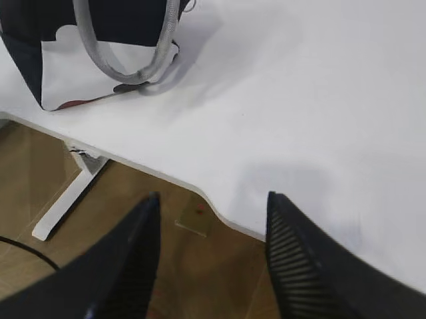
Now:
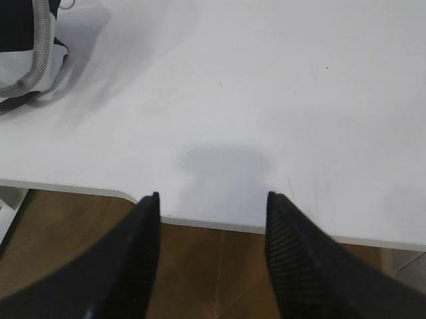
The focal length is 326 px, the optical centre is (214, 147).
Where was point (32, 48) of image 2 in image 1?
[155, 45]
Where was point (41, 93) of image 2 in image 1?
[150, 83]
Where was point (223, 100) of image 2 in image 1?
[311, 125]
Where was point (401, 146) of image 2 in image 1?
out of view
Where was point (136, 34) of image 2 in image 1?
[241, 46]
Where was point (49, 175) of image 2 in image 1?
[142, 157]
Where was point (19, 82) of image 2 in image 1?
[139, 72]
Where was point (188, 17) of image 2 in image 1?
[293, 37]
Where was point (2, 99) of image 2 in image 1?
[119, 83]
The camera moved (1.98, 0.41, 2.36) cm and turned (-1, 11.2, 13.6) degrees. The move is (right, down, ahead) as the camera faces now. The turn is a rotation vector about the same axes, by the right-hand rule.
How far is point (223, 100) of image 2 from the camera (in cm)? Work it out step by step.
Same point in image 1: (311, 125)
Lens distortion: small
With the camera's turn undone = (311, 125) rotated by (1, -11.2, -13.6) degrees = (237, 106)
Disparity in x = 237 − 223 = 14 px
Pixels from centre = 237 − 214 = 23 px
Depth = (focal length × move right − pixels from centre × move ahead) ÷ disparity = (326 × 1.98 − 23 × 2.36) ÷ 14 = (645.48 − 54.28) ÷ 14 = 591.2 ÷ 14 = 42.2 cm
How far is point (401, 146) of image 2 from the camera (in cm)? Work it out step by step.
Same point in image 1: out of view, so can't triangulate
Depth by eye ≈ 38.2 cm
